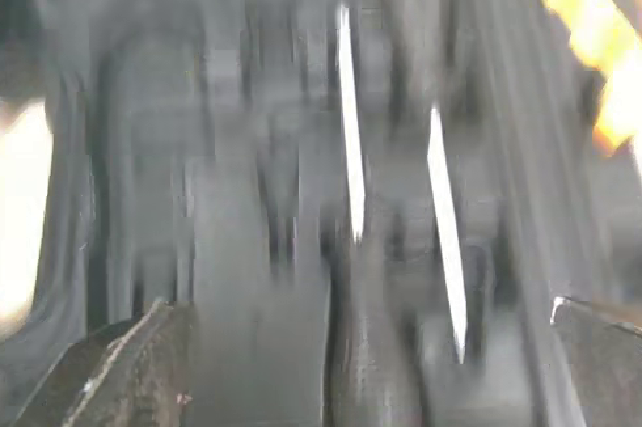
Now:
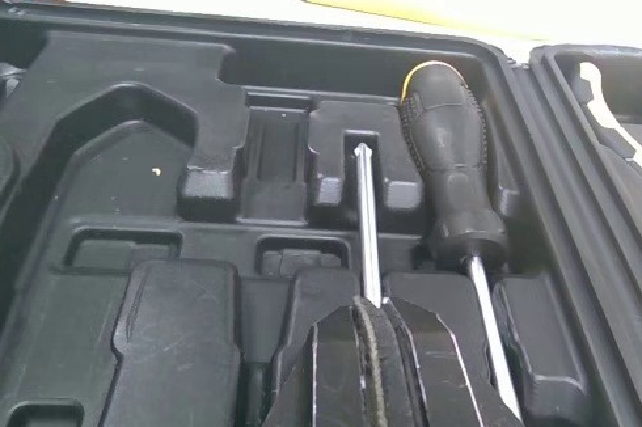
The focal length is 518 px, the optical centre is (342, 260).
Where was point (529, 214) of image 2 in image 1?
[480, 62]
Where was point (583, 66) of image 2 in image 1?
out of view
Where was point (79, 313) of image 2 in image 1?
[154, 184]
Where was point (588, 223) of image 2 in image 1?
[524, 70]
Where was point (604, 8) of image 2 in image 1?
out of view
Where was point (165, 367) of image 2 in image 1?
[221, 218]
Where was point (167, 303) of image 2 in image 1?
[213, 174]
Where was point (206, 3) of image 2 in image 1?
out of view
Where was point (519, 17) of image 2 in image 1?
out of view
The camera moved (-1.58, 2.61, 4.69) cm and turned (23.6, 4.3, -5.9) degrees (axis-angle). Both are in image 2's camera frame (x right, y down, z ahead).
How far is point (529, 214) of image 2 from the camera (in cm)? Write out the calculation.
Match in image 1: (480, 62)
Lens distortion: small
With the camera's turn undone = (480, 62) rotated by (-23.6, -4.3, 5.9) degrees = (439, 297)
Parallax in x = 439 - 529 = -90 px
Pixels from centre = 439 - 342 = 97 px
Depth = (focal length * move right - pixels from centre * move ahead) / parallax = (518 * (-1.58) - 97 * 4.69) / (-90) = (-818.44 - 454.93) / (-90) = -1273.37 / (-90) = 14.1 cm
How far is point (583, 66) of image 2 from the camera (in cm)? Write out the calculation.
Match in image 1: out of view, so can't triangulate
Depth ≈ 18.4 cm
